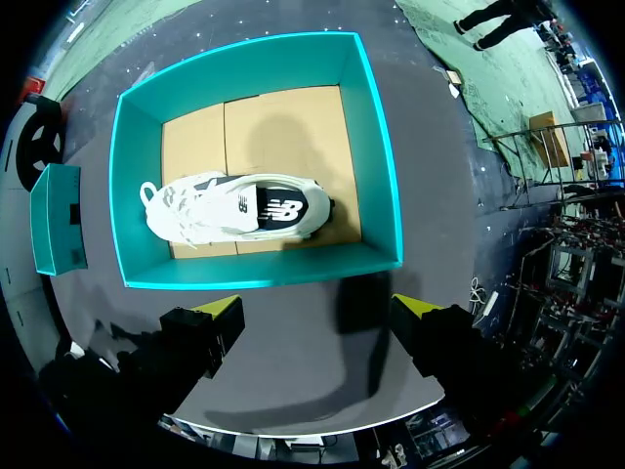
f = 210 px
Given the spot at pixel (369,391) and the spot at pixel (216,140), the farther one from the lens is the spot at pixel (369,391).
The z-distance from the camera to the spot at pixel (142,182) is 0.250 m.
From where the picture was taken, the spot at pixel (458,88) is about 1.064 m away.
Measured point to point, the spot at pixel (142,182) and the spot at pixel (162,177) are 0.061 m apart.
